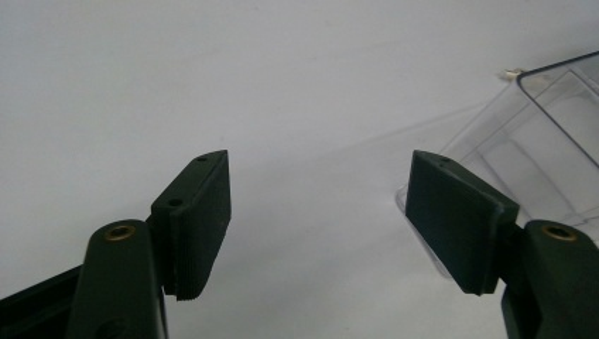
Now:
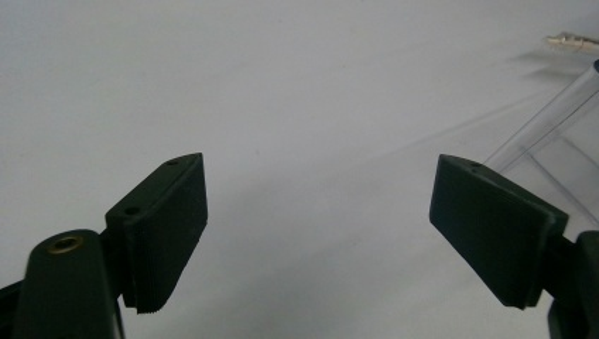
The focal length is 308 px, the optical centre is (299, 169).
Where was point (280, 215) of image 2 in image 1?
[239, 198]
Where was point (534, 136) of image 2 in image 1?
[487, 138]
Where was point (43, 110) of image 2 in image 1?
out of view
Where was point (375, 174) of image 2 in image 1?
[334, 165]
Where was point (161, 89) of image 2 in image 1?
[130, 68]
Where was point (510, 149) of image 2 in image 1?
[464, 149]
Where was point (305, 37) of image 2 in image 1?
[281, 26]
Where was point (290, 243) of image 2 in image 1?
[246, 225]
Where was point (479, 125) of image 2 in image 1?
[439, 124]
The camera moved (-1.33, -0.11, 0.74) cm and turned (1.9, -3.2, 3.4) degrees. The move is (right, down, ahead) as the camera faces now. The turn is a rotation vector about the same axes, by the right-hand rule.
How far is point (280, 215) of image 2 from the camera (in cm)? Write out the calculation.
In image 1: (239, 198)
Lens distortion: small
With the camera's turn undone = (239, 198) rotated by (-1.9, 3.2, -3.4) degrees = (259, 211)
Shift in x = 259 - 280 = -21 px
Pixels from centre = 259 - 299 = -40 px
Depth = (focal length · move right - pixels from centre · move ahead) / shift = (308 · (-1.33) - (-40) · 0.74) / (-21) = (-409.64 - (-29.6)) / (-21) = -380.04 / (-21) = 18.1 cm
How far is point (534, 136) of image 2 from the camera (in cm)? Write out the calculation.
In image 1: (487, 138)
Lens distortion: small
With the camera's turn undone = (487, 138) rotated by (-1.9, 3.2, -3.4) degrees = (509, 135)
Shift in x = 509 - 534 = -25 px
Pixels from centre = 509 - 299 = 210 px
Depth = (focal length · move right - pixels from centre · move ahead) / shift = (308 · (-1.33) - 210 · 0.74) / (-25) = (-409.64 - 155.4) / (-25) = -565.04 / (-25) = 22.6 cm
